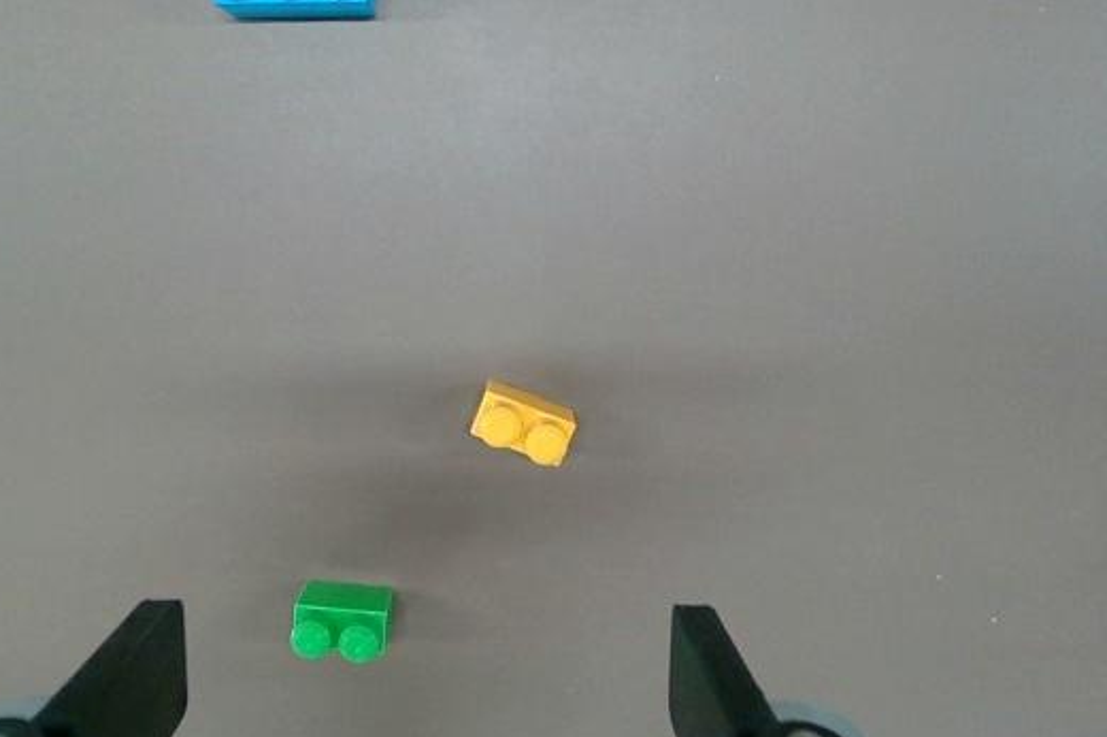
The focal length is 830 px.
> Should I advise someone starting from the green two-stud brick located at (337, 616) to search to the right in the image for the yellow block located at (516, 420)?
yes
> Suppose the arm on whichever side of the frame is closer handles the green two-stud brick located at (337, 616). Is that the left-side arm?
yes
